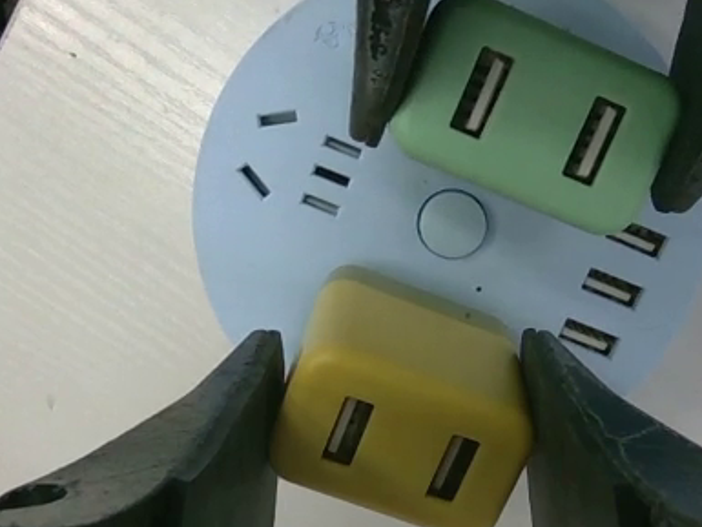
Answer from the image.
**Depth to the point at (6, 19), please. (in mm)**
The depth is 195 millimetres.

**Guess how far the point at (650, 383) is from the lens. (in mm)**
It's roughly 196 millimetres from the lens.

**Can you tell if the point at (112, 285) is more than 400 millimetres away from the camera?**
No.

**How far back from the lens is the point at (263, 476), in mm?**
118 millimetres.

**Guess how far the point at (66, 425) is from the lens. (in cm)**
About 21.9 centimetres from the camera.

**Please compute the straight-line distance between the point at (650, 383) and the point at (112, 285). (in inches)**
I'd say 5.5 inches.

